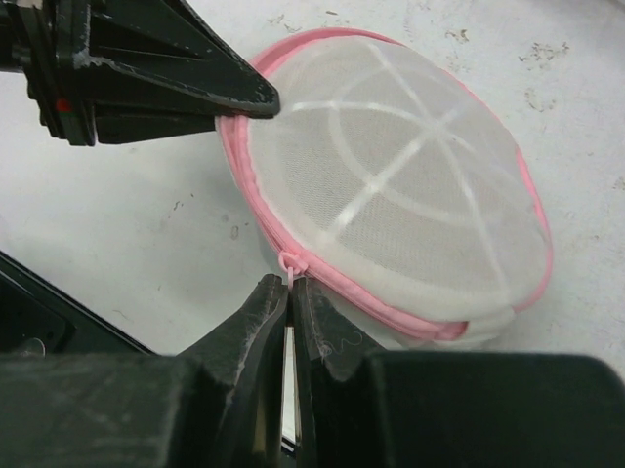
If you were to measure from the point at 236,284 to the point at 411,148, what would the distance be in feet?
0.624

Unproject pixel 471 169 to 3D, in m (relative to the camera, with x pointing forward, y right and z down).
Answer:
(0.177, 0.065, -0.027)

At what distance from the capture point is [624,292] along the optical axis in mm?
267

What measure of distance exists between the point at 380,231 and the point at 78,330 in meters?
0.286

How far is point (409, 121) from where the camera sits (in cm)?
18.2

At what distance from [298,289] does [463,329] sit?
6.6 cm

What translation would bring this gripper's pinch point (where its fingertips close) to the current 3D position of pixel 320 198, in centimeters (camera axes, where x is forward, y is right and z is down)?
(1.3, 1.1, -3.2)

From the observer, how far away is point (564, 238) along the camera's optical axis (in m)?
0.287

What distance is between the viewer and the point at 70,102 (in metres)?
0.158

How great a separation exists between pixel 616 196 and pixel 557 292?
8.1 centimetres

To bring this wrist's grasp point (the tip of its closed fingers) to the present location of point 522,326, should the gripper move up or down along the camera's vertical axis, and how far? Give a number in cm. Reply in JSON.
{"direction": "down", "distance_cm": 4.0}

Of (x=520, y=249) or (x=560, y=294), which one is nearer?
(x=520, y=249)

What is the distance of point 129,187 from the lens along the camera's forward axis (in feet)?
1.240

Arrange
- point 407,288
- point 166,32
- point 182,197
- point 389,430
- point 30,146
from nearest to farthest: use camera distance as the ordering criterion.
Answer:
point 389,430 < point 407,288 < point 166,32 < point 182,197 < point 30,146

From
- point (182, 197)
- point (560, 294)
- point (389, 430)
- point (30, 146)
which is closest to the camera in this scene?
point (389, 430)

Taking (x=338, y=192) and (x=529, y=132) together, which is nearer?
(x=338, y=192)

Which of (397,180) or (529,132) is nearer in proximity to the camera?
(397,180)

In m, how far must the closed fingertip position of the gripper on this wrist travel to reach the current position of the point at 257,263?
0.178

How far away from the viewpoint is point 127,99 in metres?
0.162

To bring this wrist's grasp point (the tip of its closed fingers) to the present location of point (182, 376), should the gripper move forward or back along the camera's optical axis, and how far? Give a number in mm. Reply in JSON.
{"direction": "back", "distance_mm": 112}

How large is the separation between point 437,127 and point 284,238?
0.086 meters

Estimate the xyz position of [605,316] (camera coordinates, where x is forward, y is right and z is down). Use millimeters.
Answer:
(264, 180, 51)

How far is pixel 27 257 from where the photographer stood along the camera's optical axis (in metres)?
0.372

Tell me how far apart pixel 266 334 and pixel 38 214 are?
39.1cm

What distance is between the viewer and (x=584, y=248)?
0.925 ft

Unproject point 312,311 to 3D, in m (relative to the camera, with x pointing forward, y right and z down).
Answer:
(0.107, 0.000, 0.019)

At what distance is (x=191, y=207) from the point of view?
1.168 ft
